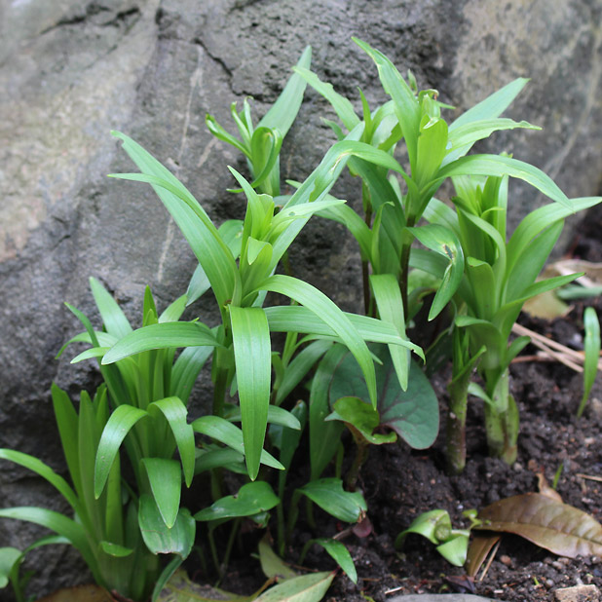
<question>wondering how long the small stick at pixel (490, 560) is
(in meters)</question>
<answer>0.028</answer>
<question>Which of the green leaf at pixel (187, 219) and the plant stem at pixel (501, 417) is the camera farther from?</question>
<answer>plant stem</answer>
